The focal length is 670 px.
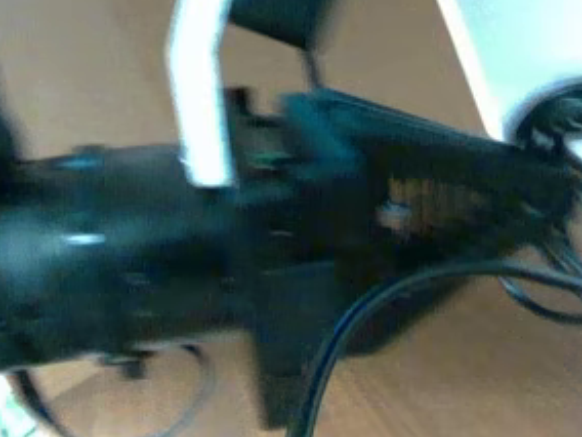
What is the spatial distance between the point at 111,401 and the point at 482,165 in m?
0.79

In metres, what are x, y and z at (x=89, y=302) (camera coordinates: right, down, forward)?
(-0.048, 0.020, 0.158)

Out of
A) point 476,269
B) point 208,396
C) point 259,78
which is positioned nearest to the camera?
point 476,269

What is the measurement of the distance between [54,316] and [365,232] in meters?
0.08

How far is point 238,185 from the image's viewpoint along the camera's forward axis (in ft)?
0.45

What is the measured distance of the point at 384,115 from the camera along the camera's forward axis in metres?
0.18

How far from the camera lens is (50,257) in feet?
0.51

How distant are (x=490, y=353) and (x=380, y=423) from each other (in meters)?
0.12

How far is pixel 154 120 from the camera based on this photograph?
900 millimetres

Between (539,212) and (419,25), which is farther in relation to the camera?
(419,25)

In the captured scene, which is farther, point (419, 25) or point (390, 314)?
point (419, 25)

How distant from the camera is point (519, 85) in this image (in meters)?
0.91

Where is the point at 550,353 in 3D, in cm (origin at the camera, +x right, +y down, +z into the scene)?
(22.4, 11.7, 56.7)

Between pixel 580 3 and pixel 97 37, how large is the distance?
1.886ft

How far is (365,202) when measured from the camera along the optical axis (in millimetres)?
147

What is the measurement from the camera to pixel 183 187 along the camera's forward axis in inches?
6.44

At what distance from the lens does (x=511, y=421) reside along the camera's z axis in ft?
1.70

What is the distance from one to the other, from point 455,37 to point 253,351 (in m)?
0.94

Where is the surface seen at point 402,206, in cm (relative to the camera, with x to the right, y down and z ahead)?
(2.9, -0.3, 17.4)

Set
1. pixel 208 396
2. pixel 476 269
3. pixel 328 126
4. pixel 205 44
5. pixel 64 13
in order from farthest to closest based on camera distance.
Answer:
1. pixel 64 13
2. pixel 208 396
3. pixel 476 269
4. pixel 328 126
5. pixel 205 44

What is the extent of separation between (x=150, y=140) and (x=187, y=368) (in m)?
0.31

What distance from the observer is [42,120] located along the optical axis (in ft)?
2.82

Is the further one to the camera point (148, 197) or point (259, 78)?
point (259, 78)
